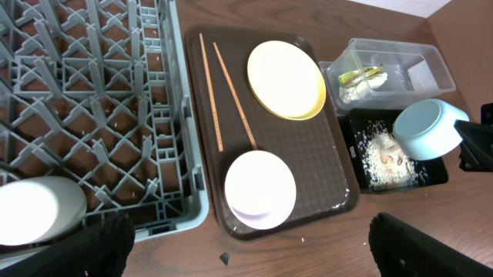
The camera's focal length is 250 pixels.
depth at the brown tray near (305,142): 20 inches
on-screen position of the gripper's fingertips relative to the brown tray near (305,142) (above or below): below
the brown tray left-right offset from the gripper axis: 5 inches right
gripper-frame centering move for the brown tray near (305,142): 5 inches right, 6 inches down
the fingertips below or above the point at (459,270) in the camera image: above
